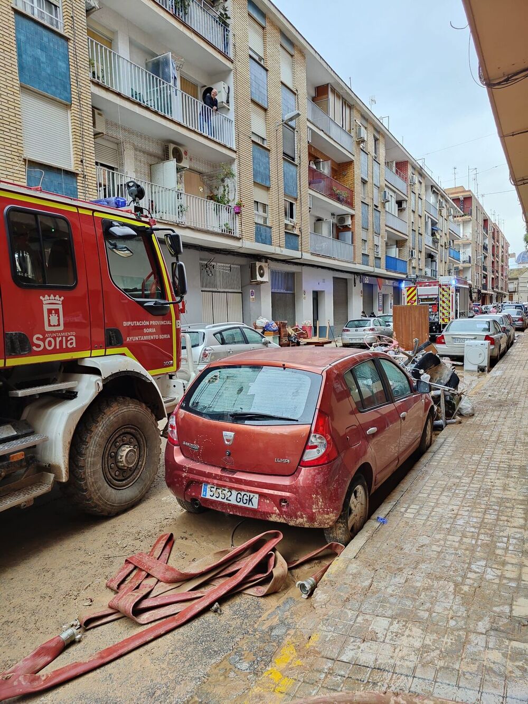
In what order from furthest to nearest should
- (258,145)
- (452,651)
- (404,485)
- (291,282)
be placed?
(291,282), (258,145), (404,485), (452,651)

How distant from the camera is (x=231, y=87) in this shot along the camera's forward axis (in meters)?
16.6

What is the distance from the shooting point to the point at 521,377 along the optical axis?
11.5m

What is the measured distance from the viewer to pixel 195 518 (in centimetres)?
422

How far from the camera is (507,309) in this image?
116ft

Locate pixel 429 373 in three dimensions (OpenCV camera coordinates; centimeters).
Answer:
(289, 37, 795)

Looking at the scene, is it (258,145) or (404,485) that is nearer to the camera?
(404,485)

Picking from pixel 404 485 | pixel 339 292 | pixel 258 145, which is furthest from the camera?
pixel 339 292

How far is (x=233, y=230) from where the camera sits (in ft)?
53.7

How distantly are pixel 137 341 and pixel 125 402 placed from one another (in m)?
0.67

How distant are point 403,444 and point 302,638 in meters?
2.66

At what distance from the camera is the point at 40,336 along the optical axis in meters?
3.70

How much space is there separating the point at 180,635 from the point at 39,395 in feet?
7.92

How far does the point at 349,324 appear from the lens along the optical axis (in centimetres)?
2088

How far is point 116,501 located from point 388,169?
33508 millimetres

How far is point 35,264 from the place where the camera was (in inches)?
146

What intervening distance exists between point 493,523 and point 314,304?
21.9 metres

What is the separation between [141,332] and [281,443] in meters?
2.17

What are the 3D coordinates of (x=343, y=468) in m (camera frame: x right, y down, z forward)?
(0.60, 0.88, 3.41)

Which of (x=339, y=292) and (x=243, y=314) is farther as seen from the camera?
(x=339, y=292)

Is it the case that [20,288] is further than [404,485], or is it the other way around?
[404,485]

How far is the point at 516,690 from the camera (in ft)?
6.64

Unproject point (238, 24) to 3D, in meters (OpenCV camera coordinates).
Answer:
(-0.96, -12.22, 16.95)
